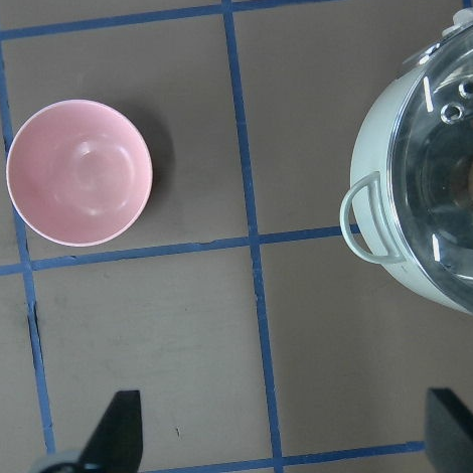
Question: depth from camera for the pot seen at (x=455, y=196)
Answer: ~40.5 centimeters

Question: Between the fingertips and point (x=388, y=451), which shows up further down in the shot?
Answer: point (x=388, y=451)

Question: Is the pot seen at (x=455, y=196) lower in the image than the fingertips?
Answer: no

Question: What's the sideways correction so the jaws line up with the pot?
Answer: right 17.1 centimeters

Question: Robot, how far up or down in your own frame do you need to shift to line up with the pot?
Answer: up 6.3 centimeters

